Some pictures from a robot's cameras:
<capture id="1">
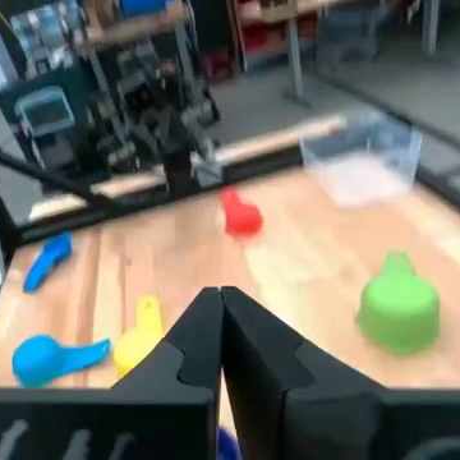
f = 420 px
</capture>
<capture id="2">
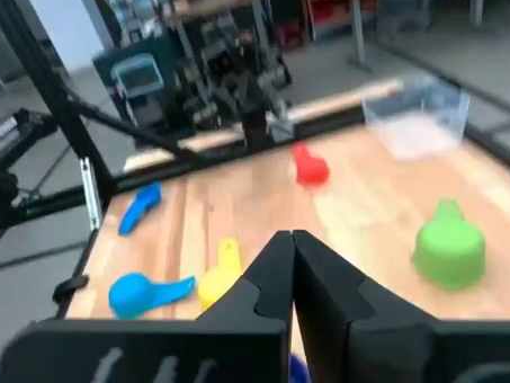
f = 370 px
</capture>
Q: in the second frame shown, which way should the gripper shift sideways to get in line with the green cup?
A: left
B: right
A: B
